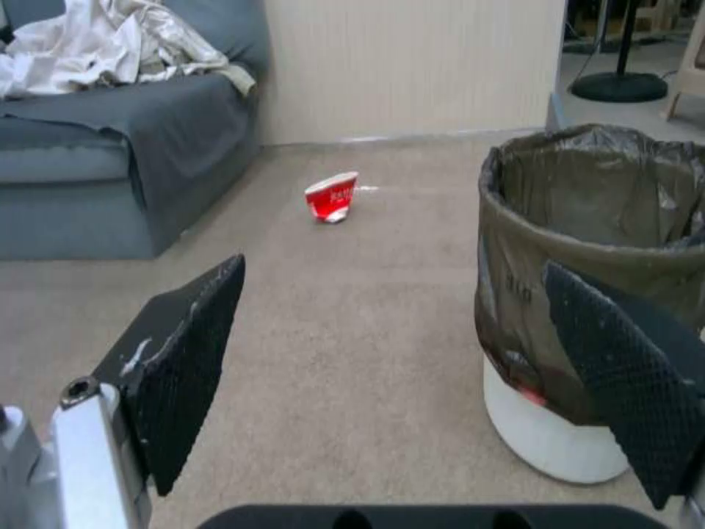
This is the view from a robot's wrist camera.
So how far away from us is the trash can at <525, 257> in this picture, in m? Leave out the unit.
0.366
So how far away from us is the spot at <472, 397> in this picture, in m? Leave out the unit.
0.523
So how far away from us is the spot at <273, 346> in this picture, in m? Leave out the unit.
0.634
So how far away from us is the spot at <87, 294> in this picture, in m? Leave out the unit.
0.793
